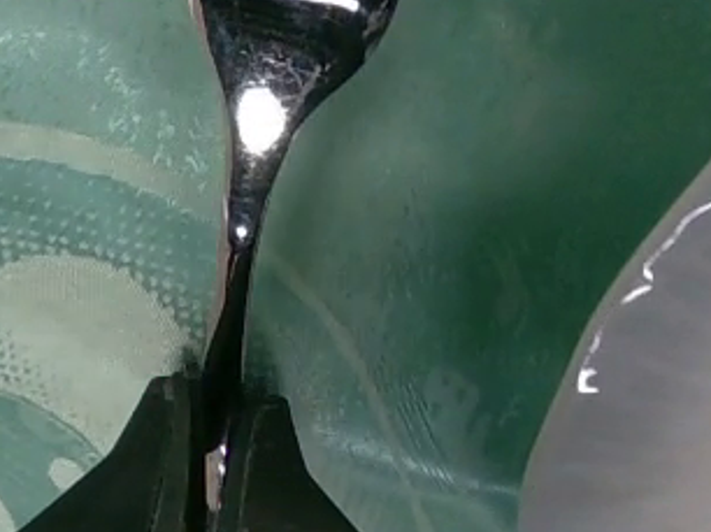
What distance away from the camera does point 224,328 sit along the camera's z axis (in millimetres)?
143

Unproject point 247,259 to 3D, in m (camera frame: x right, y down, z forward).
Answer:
(-0.016, -0.001, 0.136)

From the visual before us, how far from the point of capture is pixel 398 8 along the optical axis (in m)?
0.129

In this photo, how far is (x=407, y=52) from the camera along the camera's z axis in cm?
13.1

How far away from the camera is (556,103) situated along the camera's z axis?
5.25 inches

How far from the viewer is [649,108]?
5.26 inches

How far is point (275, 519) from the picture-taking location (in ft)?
0.293

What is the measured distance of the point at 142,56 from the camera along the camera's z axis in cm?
13.5

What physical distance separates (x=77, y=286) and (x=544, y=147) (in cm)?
8.0

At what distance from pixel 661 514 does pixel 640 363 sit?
2.8cm

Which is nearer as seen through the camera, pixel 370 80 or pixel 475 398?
pixel 370 80

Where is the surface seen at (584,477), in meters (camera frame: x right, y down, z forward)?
(0.032, 0.030, 0.132)

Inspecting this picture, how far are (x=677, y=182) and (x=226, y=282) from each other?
0.222 feet

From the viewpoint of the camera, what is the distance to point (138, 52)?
0.134 meters

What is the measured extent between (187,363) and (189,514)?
71 millimetres

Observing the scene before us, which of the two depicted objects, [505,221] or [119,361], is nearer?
[505,221]

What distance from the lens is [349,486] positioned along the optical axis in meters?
0.170

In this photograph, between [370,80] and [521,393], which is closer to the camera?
[370,80]

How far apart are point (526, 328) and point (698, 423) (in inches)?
1.23

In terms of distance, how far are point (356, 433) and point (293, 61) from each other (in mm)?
72

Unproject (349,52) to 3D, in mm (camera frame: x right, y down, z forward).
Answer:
(-1, -27, 118)
